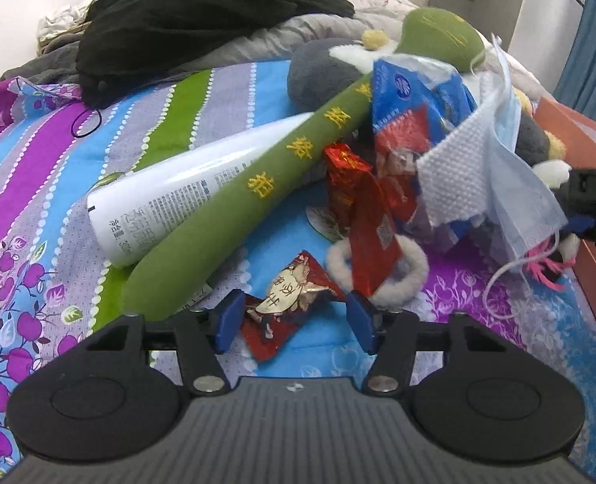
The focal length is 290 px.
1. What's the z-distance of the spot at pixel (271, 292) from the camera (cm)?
16.5
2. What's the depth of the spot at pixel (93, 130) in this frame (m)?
0.289
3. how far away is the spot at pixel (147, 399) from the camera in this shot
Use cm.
5.1
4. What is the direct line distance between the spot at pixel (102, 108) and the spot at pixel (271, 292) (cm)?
38.0
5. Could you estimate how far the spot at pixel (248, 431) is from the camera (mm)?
47
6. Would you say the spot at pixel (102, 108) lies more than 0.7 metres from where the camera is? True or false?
false
